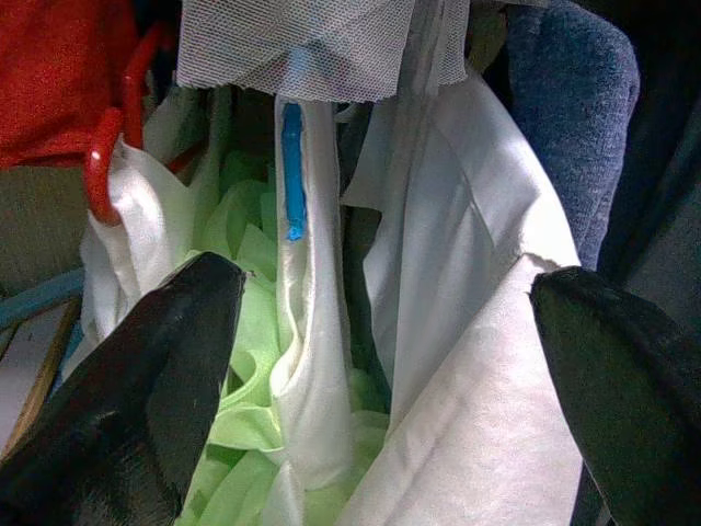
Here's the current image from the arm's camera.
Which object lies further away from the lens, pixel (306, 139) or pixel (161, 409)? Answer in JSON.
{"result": "pixel (306, 139)"}

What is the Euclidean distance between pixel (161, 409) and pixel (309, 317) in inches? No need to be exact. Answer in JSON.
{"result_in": 7}

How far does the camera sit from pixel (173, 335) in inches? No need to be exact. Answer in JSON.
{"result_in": 3}

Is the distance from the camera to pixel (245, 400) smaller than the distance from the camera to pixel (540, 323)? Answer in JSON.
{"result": false}

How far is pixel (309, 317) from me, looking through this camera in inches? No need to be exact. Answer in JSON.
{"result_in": 9}

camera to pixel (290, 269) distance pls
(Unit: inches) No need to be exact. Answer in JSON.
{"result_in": 9}

